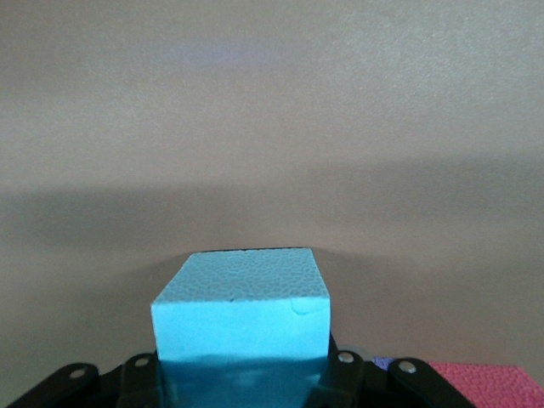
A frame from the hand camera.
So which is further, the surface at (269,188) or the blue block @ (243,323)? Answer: surface at (269,188)
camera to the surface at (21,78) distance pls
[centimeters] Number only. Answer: 15.6
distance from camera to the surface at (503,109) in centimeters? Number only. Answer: 15.3
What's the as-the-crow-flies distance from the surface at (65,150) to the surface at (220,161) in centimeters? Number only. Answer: 7.8
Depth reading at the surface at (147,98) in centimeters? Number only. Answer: 15.7
